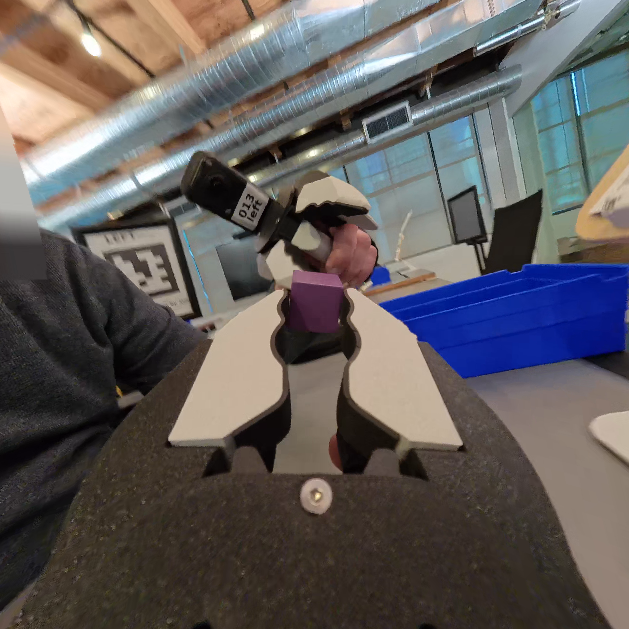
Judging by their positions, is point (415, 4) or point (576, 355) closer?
point (576, 355)

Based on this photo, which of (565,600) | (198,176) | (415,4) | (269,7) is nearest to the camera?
(565,600)

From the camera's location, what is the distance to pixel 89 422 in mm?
320

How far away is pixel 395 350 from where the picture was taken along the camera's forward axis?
89 millimetres

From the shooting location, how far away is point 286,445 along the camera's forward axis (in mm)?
329

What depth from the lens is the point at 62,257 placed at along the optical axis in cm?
33.3

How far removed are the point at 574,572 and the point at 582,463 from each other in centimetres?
23.0

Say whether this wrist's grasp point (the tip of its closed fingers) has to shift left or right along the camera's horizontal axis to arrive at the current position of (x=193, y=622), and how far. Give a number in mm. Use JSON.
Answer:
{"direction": "left", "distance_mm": 17}

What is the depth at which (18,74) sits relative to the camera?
206.2cm

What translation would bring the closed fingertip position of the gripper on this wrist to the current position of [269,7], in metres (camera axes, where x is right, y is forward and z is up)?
(-0.397, 2.193, 2.706)

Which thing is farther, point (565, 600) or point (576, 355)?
point (576, 355)

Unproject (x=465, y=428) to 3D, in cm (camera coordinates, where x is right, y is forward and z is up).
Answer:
(3.7, 6.5, -2.8)

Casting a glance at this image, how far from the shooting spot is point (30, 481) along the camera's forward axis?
0.823 feet

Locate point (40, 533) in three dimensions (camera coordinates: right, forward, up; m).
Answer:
(-0.261, 0.251, -0.208)

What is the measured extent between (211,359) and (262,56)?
10.019ft

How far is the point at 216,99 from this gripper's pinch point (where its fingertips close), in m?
3.265

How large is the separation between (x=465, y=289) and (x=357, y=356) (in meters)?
0.517

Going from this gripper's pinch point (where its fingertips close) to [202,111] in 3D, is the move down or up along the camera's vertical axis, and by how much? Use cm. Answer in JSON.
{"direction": "up", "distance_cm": 200.2}

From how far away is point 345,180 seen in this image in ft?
16.332

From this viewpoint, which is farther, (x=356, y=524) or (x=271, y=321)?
(x=271, y=321)

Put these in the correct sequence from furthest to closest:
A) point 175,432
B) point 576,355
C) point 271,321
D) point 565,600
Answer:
point 576,355, point 271,321, point 175,432, point 565,600

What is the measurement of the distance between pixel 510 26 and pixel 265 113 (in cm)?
262.1

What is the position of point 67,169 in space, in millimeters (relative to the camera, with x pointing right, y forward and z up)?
(-2623, 2808, 1542)

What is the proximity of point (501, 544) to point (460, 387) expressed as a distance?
1.52 inches

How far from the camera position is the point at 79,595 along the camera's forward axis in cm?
3.8

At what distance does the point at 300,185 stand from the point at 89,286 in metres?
0.314

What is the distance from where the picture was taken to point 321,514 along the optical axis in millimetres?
47
